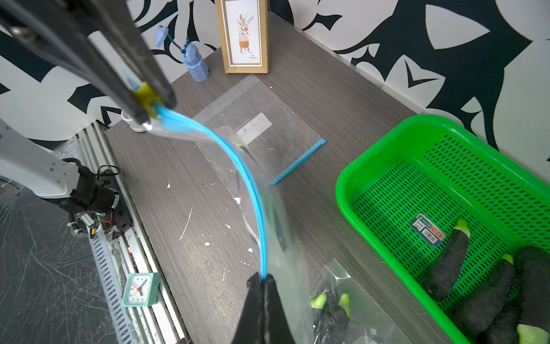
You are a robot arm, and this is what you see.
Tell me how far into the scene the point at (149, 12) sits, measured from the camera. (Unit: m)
0.573
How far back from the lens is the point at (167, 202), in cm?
51.1
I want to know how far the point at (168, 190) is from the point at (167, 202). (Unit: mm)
30
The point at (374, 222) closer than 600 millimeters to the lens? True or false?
True
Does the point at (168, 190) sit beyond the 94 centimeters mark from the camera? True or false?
False
